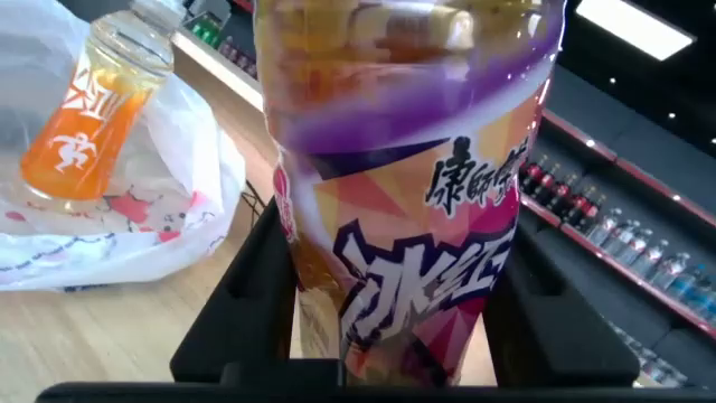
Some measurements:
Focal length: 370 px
Of the orange bottle located at (95,106) and the surface at (264,315), the one farther from the camera is the orange bottle located at (95,106).
Measured point to point, the orange bottle located at (95,106) and the surface at (179,249) are 14.3 centimeters apart.
In this image, the depth of the bag located at (135,234) is roughly 29.1 centimeters.
distance from the bag located at (135,234) to the surface at (326,284) is roughly 26.5 centimeters
The distance from the camera to the surface at (204,31) is 205.0 centimeters.
The distance from the camera to the surface at (75,358) is 24.6 centimeters.
Measured from the camera, the surface at (326,284) is 8.4 centimeters away.
The surface at (179,249) lies at roughly 32.6 centimeters from the camera.
